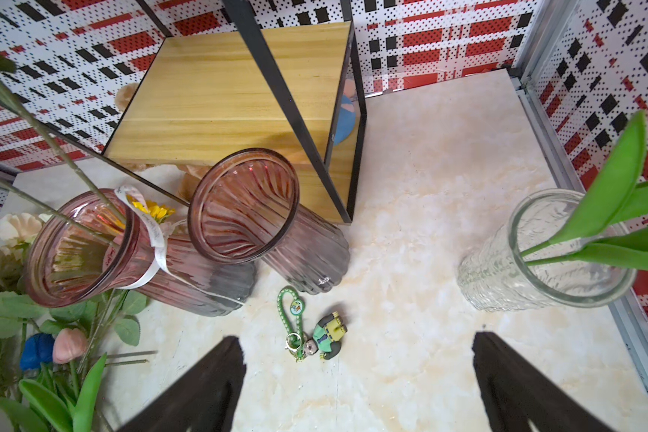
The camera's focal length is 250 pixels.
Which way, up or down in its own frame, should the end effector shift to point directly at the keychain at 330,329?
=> down
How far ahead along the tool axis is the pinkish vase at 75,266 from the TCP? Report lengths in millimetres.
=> approx. 124mm
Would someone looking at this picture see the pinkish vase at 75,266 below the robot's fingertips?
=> no
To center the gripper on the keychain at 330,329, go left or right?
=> left
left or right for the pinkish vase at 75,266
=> left
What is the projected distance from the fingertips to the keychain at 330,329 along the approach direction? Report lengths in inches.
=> approx. 7.0in
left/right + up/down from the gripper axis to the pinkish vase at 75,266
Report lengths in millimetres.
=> 266mm left and 61mm down
